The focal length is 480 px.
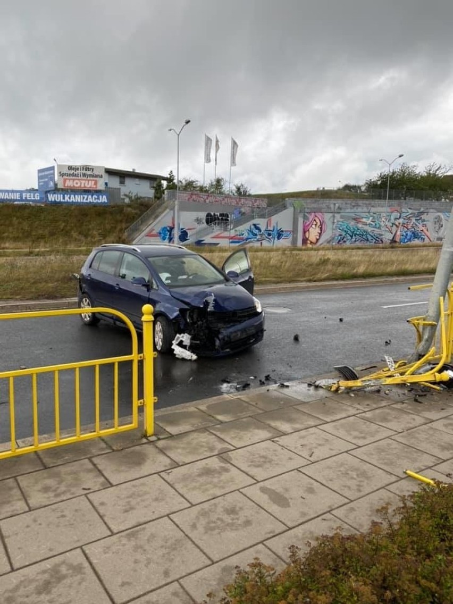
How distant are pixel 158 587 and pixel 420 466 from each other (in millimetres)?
2360

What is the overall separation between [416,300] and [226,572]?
12.8 m

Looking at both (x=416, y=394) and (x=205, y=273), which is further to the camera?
(x=205, y=273)

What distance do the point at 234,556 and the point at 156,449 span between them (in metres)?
1.51

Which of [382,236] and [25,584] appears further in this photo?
[382,236]

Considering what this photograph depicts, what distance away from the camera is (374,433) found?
4.56m

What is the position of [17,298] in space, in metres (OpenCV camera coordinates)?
(-5.18, -0.09, 12.03)

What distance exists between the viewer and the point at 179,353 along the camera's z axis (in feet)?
23.8

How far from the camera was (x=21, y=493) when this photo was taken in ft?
11.1

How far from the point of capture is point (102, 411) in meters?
5.18

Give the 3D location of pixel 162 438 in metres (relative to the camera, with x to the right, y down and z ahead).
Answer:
(-0.57, 1.23, 4.34)

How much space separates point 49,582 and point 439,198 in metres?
65.3

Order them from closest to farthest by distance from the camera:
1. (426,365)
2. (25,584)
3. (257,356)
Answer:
(25,584), (426,365), (257,356)

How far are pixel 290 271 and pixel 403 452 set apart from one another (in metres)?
15.4

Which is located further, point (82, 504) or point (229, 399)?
point (229, 399)

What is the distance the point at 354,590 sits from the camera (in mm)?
2090

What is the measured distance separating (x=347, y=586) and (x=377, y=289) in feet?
50.1

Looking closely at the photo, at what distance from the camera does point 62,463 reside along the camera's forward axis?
12.6 feet

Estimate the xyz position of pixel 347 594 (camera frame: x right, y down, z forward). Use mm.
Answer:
(518, 1253, 2074)

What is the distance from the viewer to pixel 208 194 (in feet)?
153

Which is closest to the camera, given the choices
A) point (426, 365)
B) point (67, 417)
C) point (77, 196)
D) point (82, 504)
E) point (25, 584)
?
point (25, 584)

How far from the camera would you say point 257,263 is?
20.1m

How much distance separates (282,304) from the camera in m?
12.8
